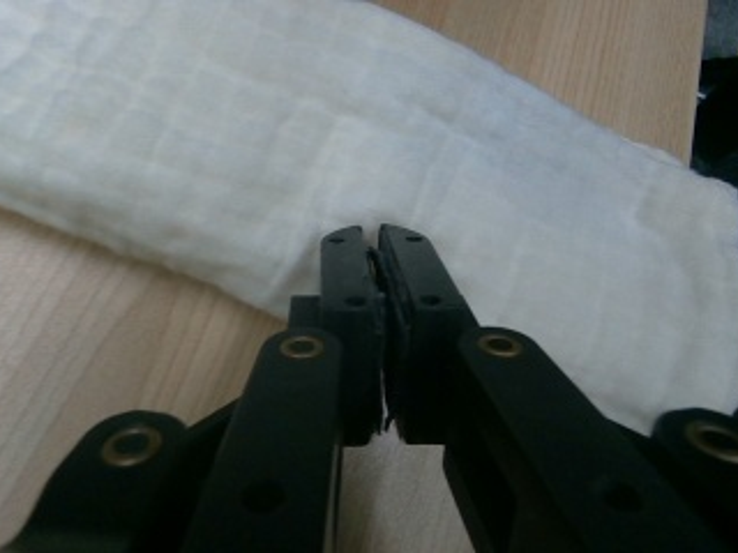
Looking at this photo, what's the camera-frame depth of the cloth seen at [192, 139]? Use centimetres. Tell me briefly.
Depth: 9.4 cm.
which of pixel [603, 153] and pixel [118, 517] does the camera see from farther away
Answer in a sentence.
Pixel [603, 153] is further.
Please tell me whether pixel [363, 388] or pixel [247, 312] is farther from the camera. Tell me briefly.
Farther: pixel [247, 312]
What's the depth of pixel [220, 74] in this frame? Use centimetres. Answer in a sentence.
Pixel [220, 74] sits about 9.9 cm away.
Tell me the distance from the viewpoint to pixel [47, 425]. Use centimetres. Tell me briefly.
Estimated at 9.2 cm.
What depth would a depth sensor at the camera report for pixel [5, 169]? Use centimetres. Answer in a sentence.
Pixel [5, 169] sits about 9.5 cm away.
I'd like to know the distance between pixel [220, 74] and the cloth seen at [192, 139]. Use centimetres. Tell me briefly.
Roughly 1.6 cm.
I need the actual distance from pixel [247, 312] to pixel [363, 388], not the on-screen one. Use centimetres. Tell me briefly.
4.0 cm
